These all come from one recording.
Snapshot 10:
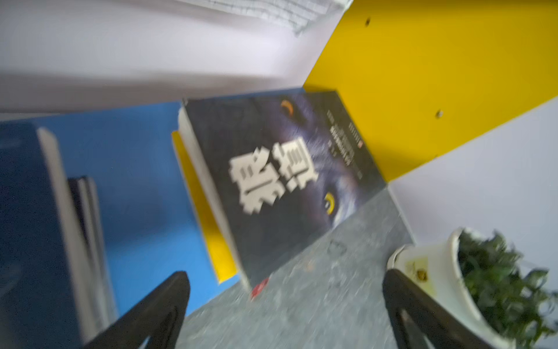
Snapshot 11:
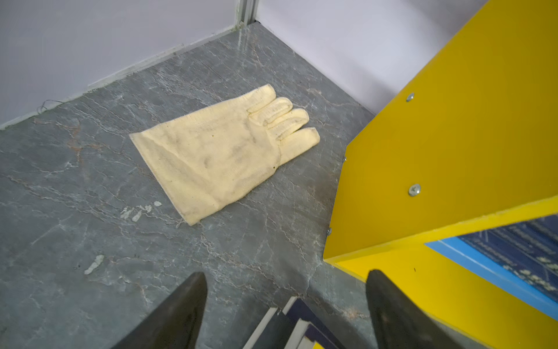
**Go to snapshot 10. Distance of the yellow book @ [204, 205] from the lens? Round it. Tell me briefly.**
The yellow book @ [204, 205] is at a depth of 0.19 metres.

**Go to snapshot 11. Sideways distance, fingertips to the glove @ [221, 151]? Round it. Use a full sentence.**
Laterally, the glove @ [221, 151] lies away from the gripper tips by 0.08 metres left.

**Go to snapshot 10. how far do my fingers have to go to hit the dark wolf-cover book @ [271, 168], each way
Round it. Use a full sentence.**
In gripper coordinates, the offset from the fingertips to the dark wolf-cover book @ [271, 168] is 0.01 metres left, 0.01 metres up and 0.10 metres forward.

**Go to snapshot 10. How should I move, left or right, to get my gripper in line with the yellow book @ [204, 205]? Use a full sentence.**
To bring the tool in line with the yellow book @ [204, 205], nudge it left.

